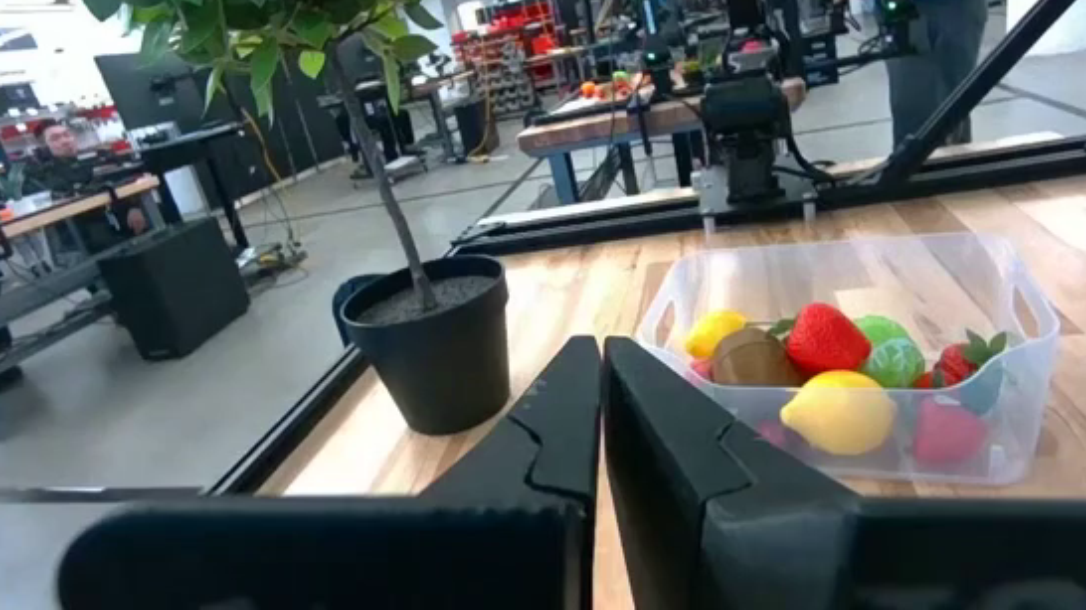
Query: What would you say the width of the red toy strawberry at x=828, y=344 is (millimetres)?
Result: 39
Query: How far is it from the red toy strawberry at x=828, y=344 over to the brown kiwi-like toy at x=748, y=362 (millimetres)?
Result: 43
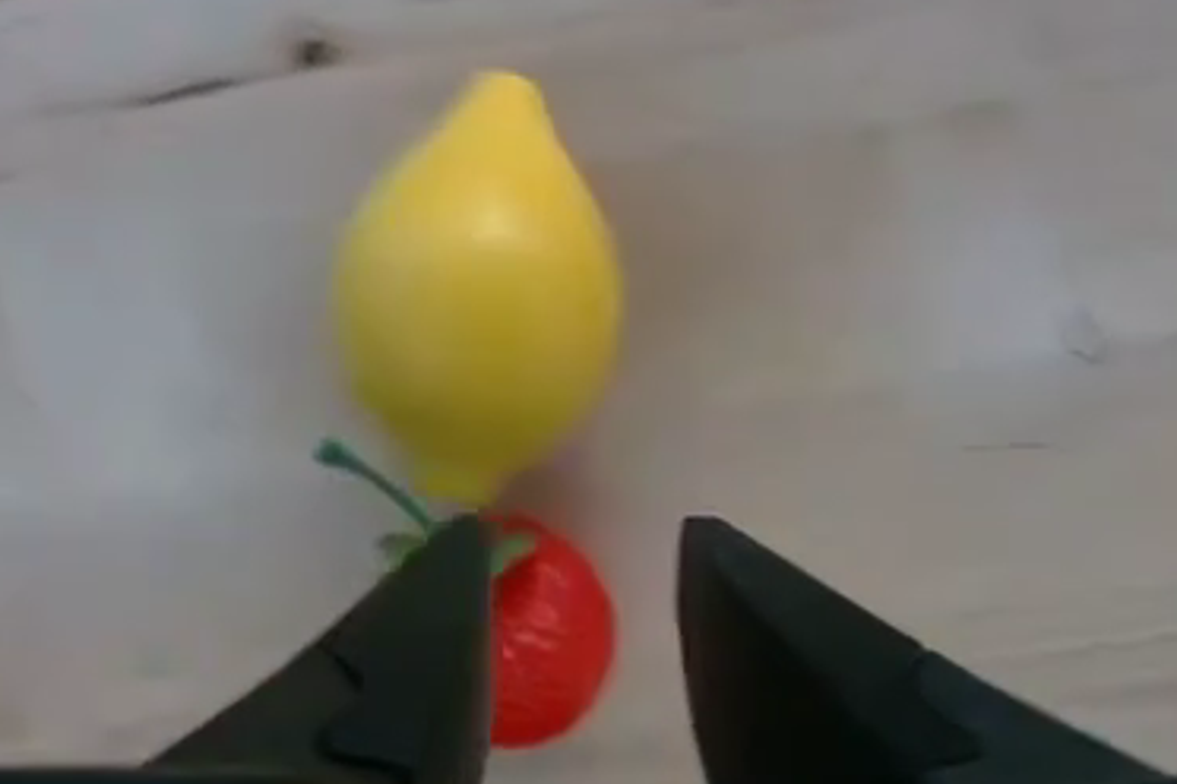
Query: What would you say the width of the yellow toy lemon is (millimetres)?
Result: 42
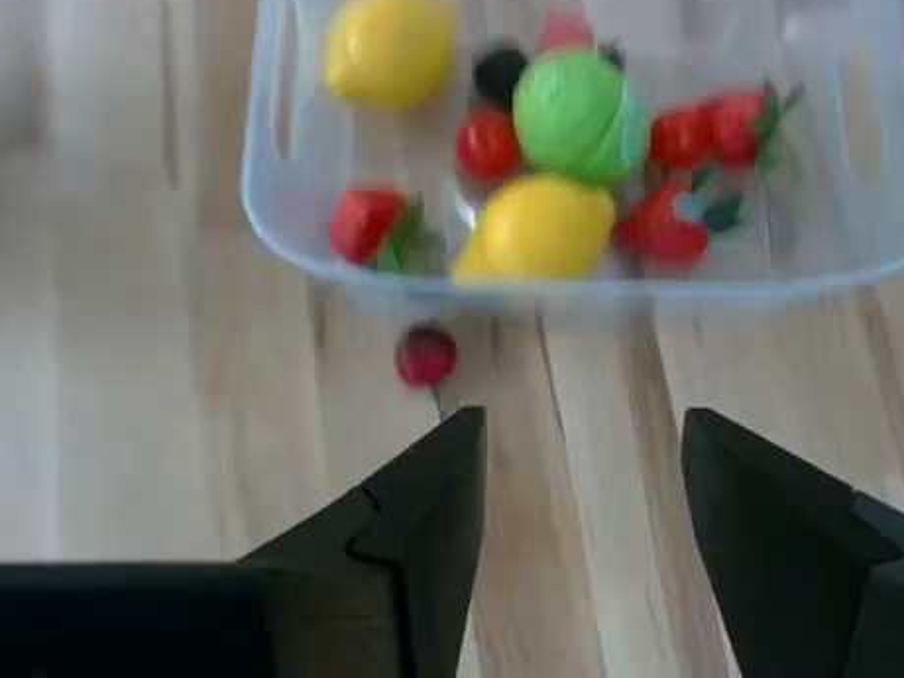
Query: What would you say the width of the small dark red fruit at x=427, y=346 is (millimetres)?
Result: 21
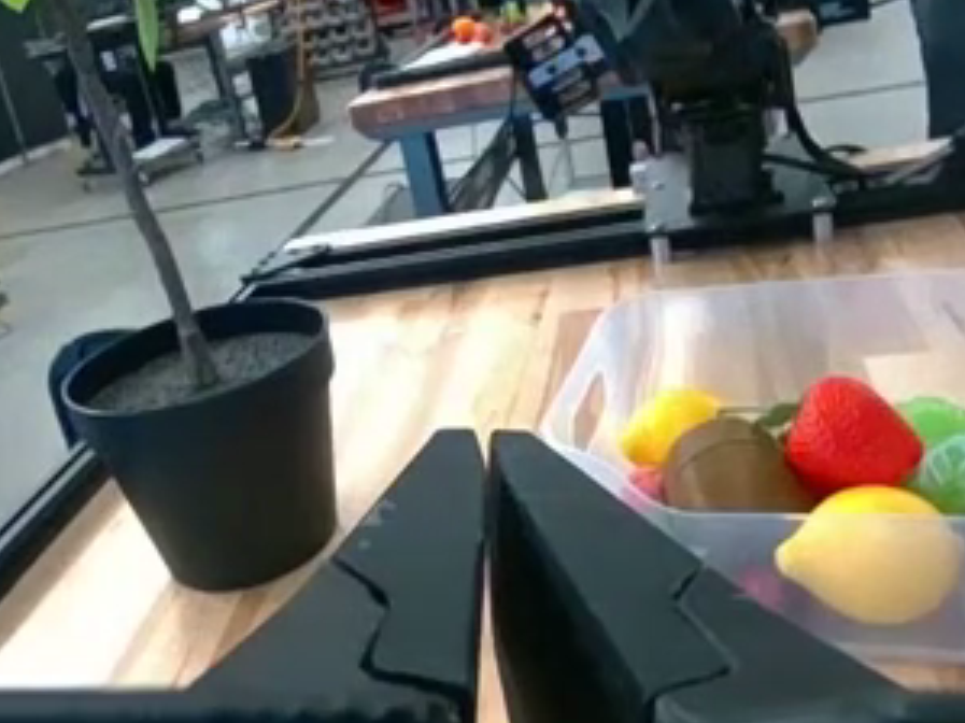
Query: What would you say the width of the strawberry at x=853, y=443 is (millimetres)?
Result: 40
